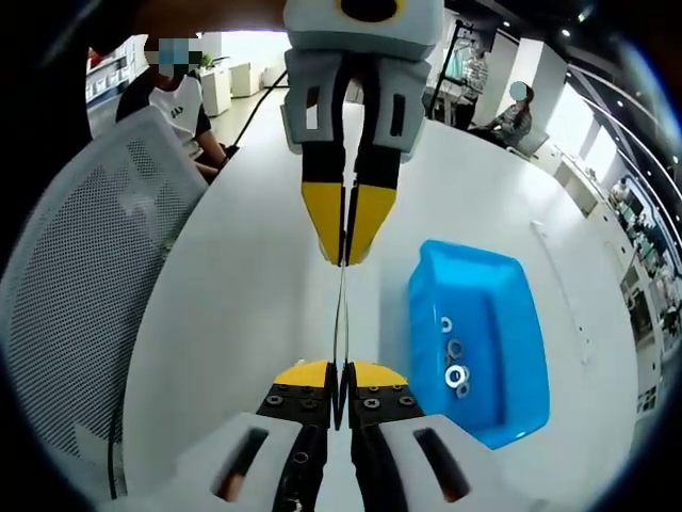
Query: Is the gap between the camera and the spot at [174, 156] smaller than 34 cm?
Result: Yes
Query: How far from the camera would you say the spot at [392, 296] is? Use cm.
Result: 20.3 cm
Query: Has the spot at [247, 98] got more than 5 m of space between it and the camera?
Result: No
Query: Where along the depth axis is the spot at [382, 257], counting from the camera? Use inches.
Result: 9.0 in
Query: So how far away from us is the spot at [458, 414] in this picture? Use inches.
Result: 5.4 in
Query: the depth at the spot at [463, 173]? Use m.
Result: 0.384 m
